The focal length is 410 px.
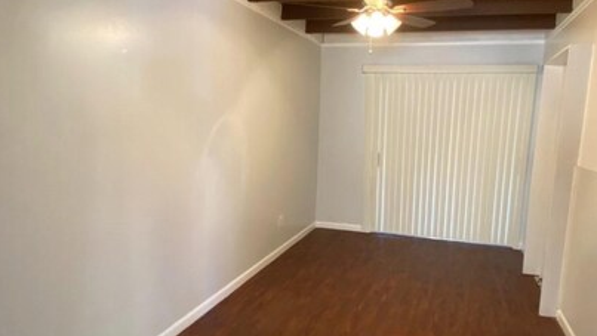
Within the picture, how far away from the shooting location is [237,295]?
3.31m

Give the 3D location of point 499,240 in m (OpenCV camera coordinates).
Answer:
(2.32, 0.83, 4.32)

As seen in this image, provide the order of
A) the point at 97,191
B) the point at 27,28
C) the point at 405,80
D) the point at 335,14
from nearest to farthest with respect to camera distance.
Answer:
the point at 27,28
the point at 97,191
the point at 335,14
the point at 405,80

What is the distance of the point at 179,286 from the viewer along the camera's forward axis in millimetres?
2771

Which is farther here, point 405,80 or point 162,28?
point 405,80

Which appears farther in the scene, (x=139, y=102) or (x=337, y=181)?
(x=337, y=181)

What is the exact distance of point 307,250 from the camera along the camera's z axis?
435cm

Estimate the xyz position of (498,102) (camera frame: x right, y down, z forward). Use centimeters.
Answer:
(217, -71, 413)

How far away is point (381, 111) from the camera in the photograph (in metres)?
4.72

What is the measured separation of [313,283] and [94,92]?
2233 mm

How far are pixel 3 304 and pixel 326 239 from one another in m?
3.35

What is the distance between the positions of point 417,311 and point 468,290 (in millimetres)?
643

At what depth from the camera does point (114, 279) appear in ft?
7.46

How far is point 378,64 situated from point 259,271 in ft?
8.63

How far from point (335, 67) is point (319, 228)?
2.00 m

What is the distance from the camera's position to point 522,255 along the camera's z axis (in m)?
4.04

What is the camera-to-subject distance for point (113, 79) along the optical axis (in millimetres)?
2177

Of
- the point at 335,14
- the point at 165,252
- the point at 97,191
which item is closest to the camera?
the point at 97,191

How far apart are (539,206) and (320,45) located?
2984mm

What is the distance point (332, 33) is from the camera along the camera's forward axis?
14.5ft

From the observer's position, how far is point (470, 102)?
14.0 feet

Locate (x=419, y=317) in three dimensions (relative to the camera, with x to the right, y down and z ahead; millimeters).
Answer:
(902, 1104, 2834)

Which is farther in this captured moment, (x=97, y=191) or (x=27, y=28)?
(x=97, y=191)
